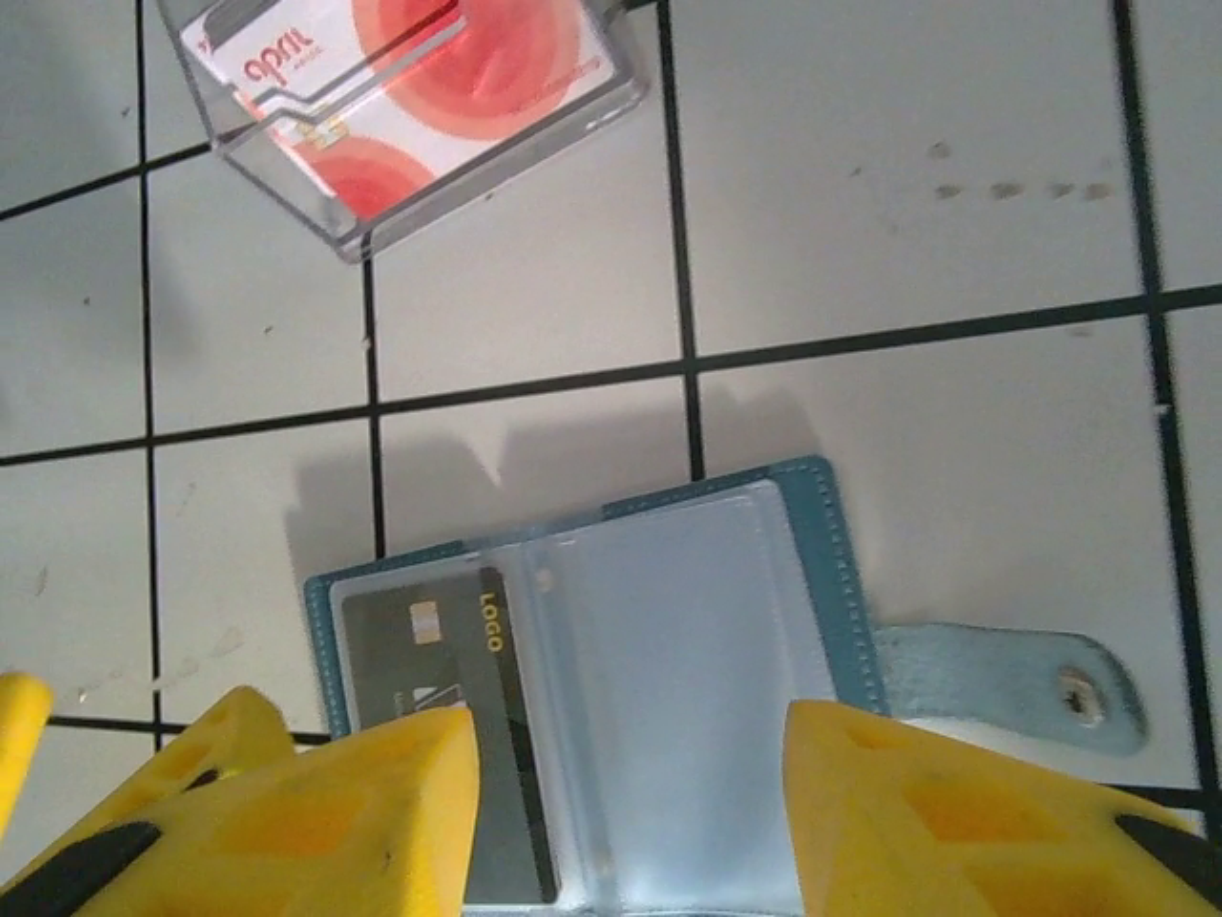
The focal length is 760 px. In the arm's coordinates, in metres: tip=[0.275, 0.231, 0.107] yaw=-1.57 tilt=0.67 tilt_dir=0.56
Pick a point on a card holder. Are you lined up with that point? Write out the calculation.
Card holder: pixel (671, 652)
Where the gripper would land if lowered vertically: (773, 645)
Gap right in the image ≈ -0.025 m
Gap up in the image ≈ -0.002 m
Image right, in the arm's axes = (cos(yaw), sin(yaw)) = (cos(-1.57), sin(-1.57)) = (0.001, -1.000)
Image up, in the arm's axes = (-sin(yaw), cos(yaw)) = (1.000, 0.001)
Move = gap right × image right + gap up × image up = -0.025 × (0.001, -1.000) + (-0.002) × (1.000, 0.001) = (-0.002, 0.025) m
Target = tip + move = (0.275, 0.231) + (-0.002, 0.025) = (0.273, 0.256) m
Length of the move = √((-0.002)² + 0.025²) = 0.025 m
Lined up (within 0.02 m)? 0.025 ≥ 0.02, so no
